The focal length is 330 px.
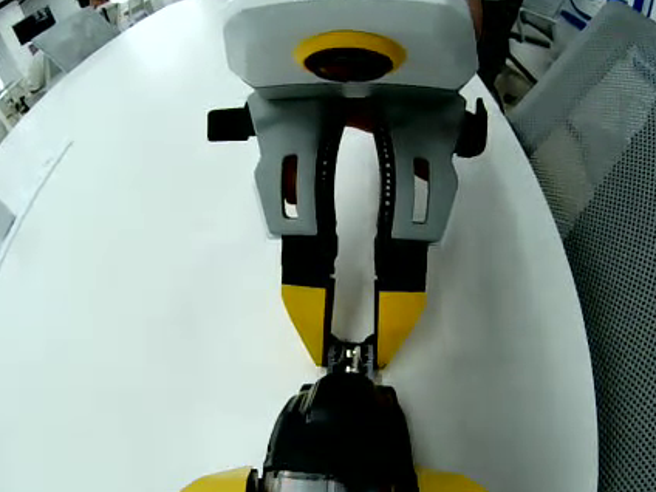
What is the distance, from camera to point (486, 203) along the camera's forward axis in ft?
0.735

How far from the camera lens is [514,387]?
5.81 inches

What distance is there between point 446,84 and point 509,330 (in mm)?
144

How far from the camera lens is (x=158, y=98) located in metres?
0.400

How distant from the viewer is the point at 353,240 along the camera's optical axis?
21.2 centimetres

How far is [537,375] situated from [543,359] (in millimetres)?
11

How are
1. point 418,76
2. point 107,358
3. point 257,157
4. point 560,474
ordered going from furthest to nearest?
1. point 257,157
2. point 107,358
3. point 560,474
4. point 418,76

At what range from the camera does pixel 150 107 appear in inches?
15.16

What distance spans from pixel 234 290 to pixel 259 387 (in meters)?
0.064

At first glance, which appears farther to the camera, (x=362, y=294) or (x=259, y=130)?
(x=362, y=294)

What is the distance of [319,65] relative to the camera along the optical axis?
0.265ft

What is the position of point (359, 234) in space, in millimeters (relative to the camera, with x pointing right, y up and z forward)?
(20, 8, 214)

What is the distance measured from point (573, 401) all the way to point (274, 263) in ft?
0.672

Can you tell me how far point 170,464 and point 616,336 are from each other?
29.9cm

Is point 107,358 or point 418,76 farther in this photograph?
point 107,358

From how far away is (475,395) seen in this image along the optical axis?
0.148m

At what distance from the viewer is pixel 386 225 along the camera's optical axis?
0.453 ft

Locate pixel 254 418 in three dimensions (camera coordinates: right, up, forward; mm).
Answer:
(-40, -89, 152)

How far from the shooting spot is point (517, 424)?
0.444 ft

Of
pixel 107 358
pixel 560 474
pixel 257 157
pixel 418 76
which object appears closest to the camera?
pixel 418 76

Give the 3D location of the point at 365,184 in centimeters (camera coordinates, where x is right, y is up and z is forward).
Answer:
(2.7, 4.6, 24.1)

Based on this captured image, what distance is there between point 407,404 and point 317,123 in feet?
0.464

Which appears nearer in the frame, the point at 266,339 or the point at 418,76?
the point at 418,76
